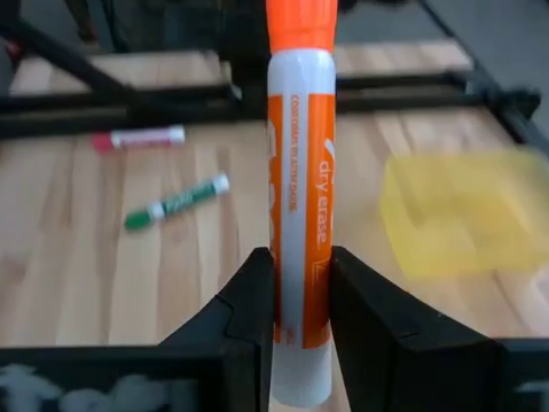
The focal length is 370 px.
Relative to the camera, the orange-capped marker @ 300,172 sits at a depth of 9.3 centimetres.
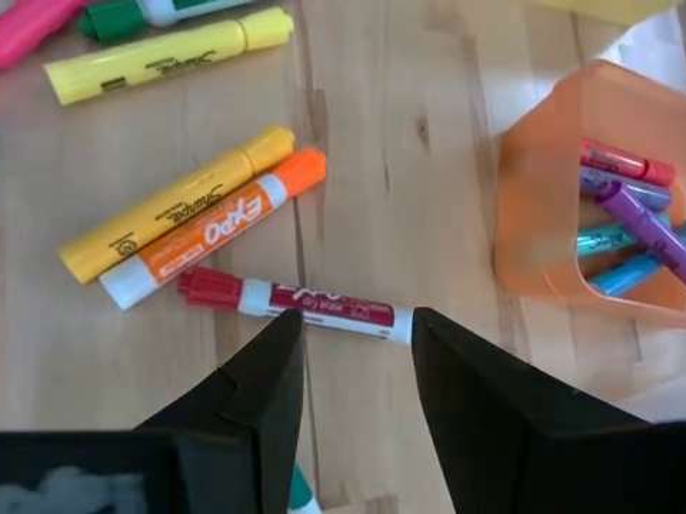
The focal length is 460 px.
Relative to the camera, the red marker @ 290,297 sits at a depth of 21.8 centimetres.
